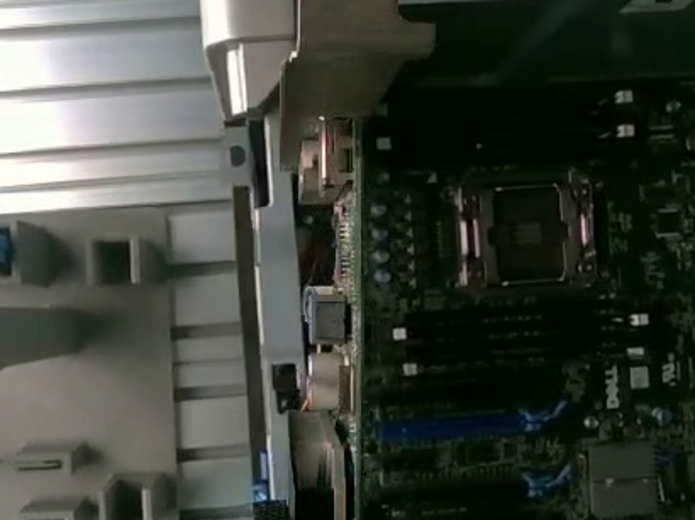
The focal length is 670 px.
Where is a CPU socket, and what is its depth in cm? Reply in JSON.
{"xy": [524, 229], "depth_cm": 41.3}
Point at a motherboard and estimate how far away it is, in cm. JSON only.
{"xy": [543, 265], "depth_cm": 41.3}
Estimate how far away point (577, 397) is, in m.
0.419
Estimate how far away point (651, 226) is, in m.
0.417
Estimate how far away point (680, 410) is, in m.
0.420
